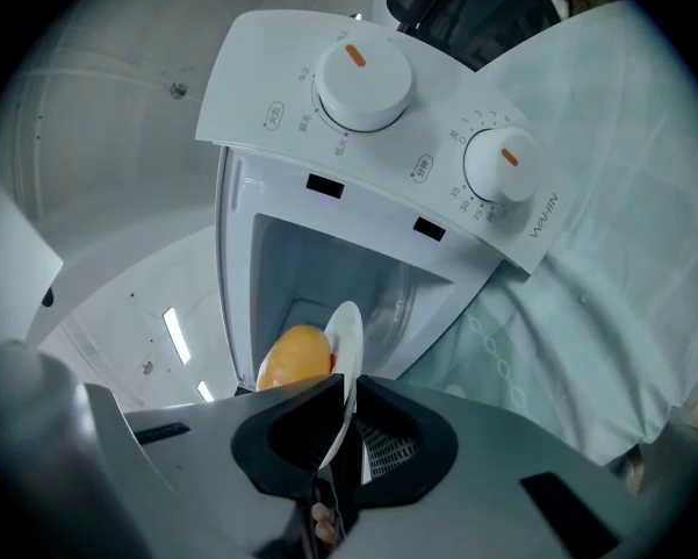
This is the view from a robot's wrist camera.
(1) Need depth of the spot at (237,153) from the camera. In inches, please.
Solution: 3.8 in
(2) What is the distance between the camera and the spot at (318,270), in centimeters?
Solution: 45.3 cm
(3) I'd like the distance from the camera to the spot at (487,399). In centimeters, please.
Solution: 12.7 cm
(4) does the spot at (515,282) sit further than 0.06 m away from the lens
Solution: yep
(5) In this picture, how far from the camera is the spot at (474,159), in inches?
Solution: 3.3 in
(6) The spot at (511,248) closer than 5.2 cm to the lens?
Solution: nope
